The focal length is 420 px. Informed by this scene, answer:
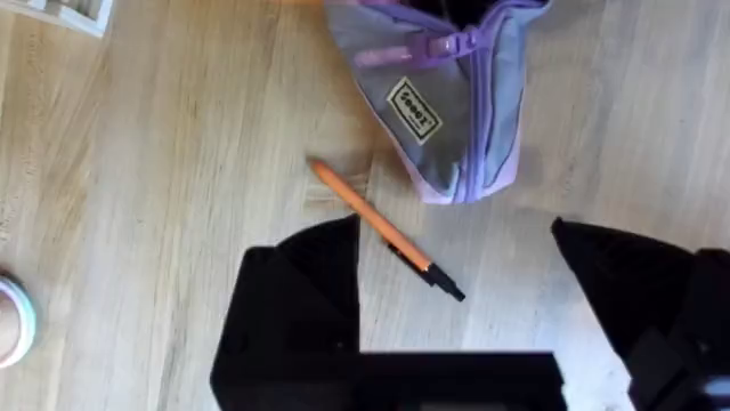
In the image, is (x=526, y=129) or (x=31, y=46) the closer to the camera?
(x=526, y=129)

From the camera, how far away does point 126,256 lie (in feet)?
1.125

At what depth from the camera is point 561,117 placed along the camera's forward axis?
29.3cm

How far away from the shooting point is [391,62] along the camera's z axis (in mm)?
254

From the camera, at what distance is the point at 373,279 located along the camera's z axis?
1.036 feet

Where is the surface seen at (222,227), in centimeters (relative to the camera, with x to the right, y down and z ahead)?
(-11.0, 1.4, 33.0)

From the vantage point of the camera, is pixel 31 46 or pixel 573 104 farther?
pixel 31 46

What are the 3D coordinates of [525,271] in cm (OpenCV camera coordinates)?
(11.8, 4.4, 30.1)

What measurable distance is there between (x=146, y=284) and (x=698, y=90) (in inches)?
17.06

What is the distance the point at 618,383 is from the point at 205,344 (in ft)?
1.024

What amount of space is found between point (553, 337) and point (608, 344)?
0.038m

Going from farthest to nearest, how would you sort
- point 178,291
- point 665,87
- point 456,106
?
point 178,291 → point 665,87 → point 456,106

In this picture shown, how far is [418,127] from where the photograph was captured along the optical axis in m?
0.258

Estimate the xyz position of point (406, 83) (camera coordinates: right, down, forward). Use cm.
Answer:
(2.7, -7.7, 25.3)

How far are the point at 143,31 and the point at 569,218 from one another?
35.8 centimetres

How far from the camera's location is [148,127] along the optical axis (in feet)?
1.100

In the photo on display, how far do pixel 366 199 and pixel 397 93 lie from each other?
87 millimetres

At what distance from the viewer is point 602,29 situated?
287 mm

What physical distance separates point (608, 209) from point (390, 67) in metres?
0.182

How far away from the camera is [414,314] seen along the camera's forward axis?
313mm

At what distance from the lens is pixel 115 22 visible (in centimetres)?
33.5

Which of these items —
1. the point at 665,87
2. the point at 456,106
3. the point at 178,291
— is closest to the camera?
the point at 456,106
